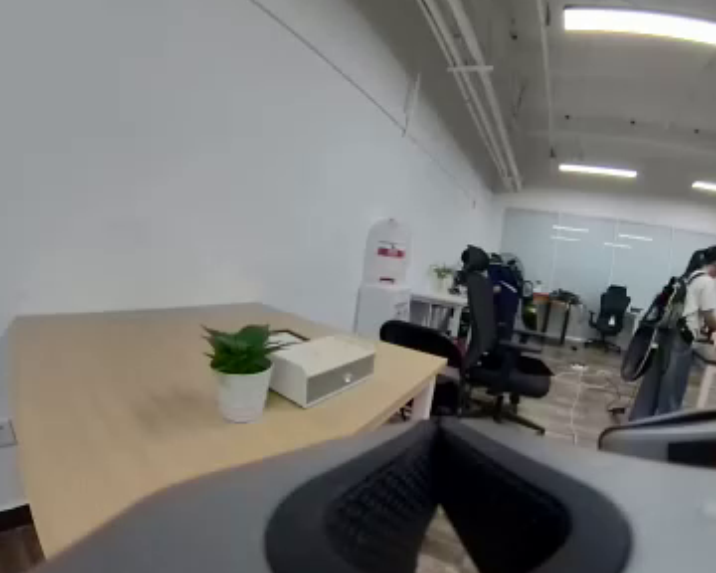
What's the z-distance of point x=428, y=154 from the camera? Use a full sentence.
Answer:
Point x=428, y=154 sits 2.72 meters from the camera.
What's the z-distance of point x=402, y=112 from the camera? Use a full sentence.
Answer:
Point x=402, y=112 sits 2.23 meters from the camera.
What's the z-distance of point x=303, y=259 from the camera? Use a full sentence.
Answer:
Point x=303, y=259 sits 1.72 meters from the camera.
